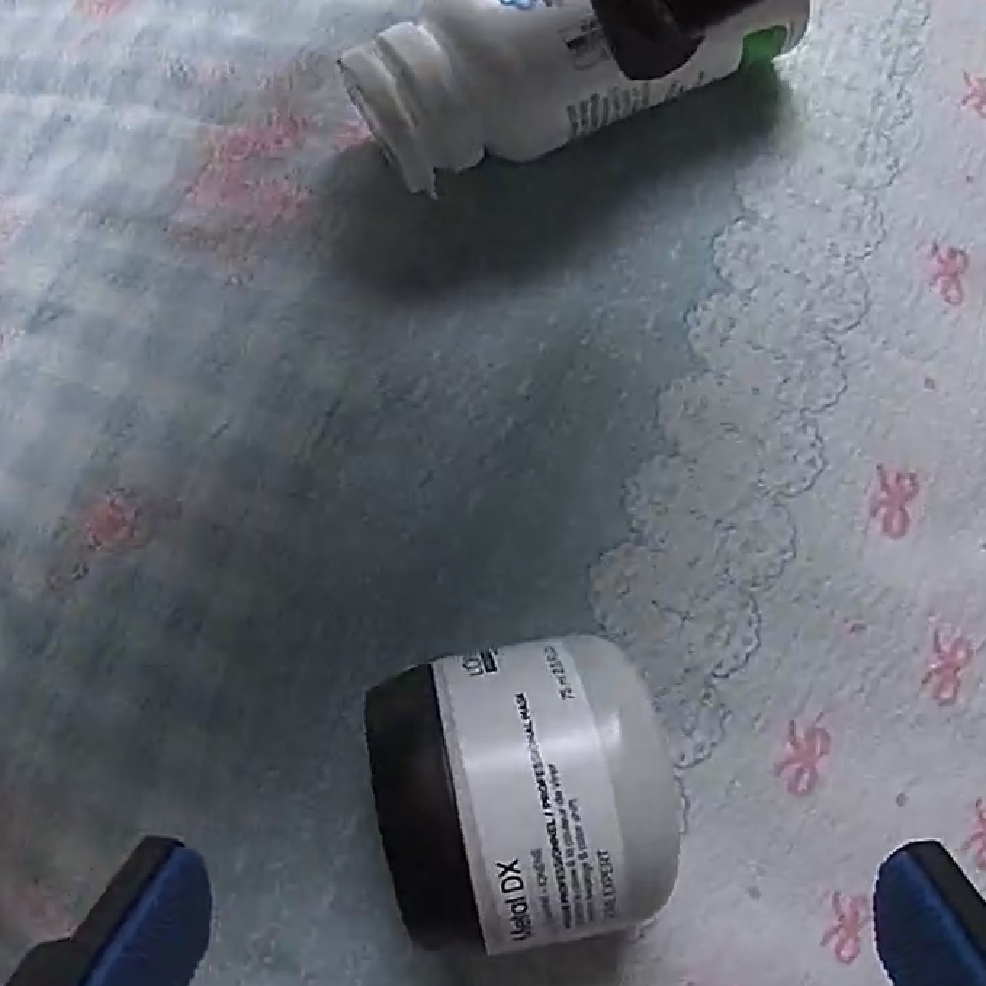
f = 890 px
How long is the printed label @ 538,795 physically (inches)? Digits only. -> 2.0
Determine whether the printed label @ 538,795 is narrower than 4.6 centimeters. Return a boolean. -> true
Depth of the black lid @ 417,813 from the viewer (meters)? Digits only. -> 0.138
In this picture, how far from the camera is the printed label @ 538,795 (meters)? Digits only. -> 0.136
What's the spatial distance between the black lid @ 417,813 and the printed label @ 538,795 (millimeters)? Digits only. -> 19
